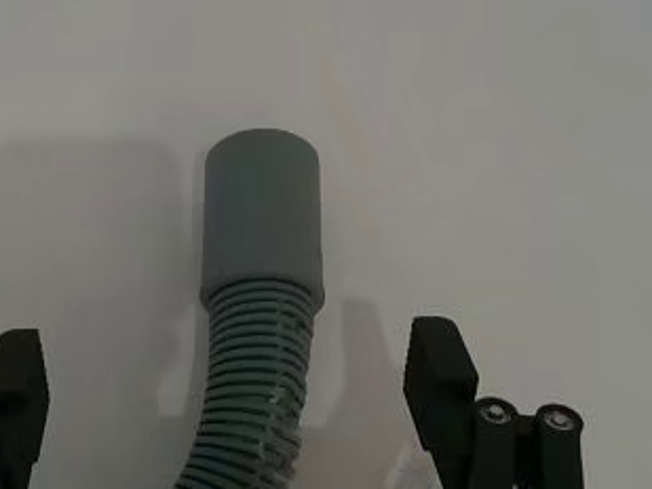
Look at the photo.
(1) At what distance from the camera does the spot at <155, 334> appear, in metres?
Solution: 0.190
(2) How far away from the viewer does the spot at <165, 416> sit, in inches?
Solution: 7.2
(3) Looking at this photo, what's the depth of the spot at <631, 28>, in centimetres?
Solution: 25.1
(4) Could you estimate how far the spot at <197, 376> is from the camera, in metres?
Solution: 0.188
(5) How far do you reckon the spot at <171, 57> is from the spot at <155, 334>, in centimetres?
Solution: 7.9
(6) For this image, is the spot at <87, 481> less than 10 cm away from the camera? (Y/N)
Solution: N
